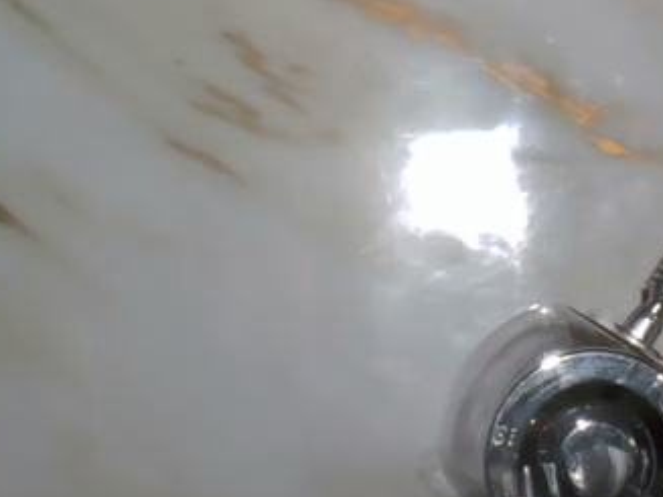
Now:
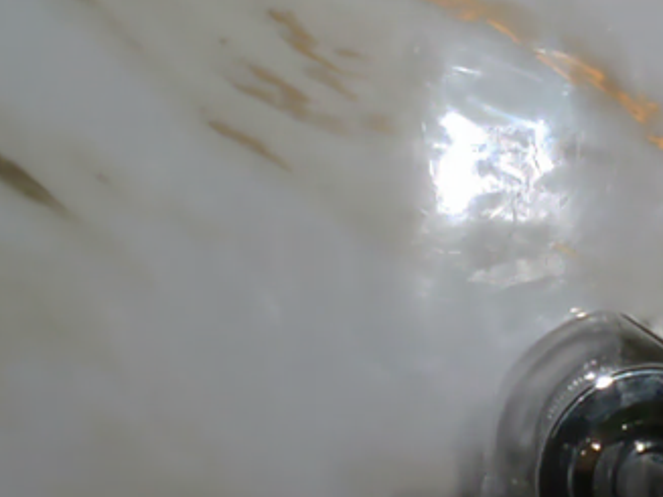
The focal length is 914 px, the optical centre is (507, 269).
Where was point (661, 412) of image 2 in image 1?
[603, 395]
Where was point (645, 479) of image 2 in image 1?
[588, 461]
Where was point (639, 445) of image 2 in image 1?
[581, 427]
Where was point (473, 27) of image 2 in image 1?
[419, 40]
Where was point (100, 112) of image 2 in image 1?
[60, 135]
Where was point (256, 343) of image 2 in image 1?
[219, 353]
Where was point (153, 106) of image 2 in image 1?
[111, 127]
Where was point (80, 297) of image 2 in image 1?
[45, 315]
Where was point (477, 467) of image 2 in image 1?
[439, 464]
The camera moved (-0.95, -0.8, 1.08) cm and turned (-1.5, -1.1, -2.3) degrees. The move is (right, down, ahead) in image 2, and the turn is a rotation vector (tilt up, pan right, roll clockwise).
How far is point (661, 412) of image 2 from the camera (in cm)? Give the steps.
Match in image 1: (603, 395)
Lens distortion: small
With the camera's turn undone = (603, 395) rotated by (1.5, 1.1, 2.3) degrees = (616, 375)
Parallax in x = 616 − 661 = -45 px
Pixels from centre = 616 − 507 = 109 px
Depth = (focal length × move right − pixels from centre × move ahead) ÷ parallax = (914 × (-0.95) − 109 × 1.08) ÷ (-45) = (-868.3 − 117.72) ÷ (-45) = -986.02 ÷ (-45) = 21.9 cm
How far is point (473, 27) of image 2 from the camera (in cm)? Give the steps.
Match in image 1: (419, 40)
Lens distortion: small
With the camera's turn undone = (419, 40) rotated by (1.5, 1.1, 2.3) degrees = (446, 12)
Parallax in x = 446 − 473 = -27 px
Pixels from centre = 446 − 507 = -61 px
Depth = (focal length × move right − pixels from centre × move ahead) ÷ parallax = (914 × (-0.95) − (-61) × 1.08) ÷ (-27) = (-868.3 − (-65.88)) ÷ (-27) = -802.42 ÷ (-27) = 29.7 cm
